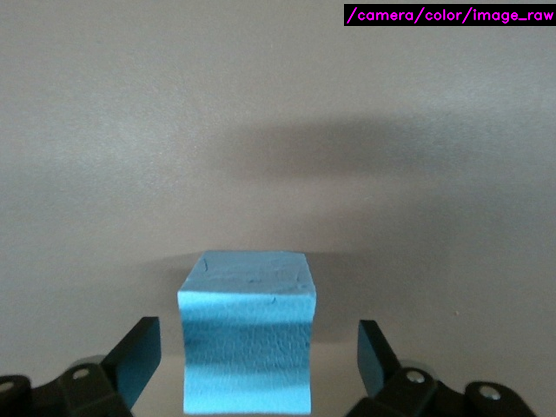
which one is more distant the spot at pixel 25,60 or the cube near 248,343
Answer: The spot at pixel 25,60.
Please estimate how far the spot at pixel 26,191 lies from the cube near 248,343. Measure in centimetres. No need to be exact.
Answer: Approximately 14 cm.
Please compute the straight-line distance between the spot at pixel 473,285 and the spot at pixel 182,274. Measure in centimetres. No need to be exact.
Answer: Approximately 17 cm.
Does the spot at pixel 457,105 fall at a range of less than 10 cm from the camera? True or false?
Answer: False.
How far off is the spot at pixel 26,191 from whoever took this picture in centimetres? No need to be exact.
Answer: Approximately 18 cm.
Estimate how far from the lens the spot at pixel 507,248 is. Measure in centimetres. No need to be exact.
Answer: Approximately 19 cm.
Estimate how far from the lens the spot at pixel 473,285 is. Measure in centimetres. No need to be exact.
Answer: Approximately 19 cm.
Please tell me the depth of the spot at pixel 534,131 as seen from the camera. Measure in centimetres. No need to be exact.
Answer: Approximately 18 cm.
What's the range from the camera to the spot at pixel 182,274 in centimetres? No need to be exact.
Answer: Approximately 19 cm.
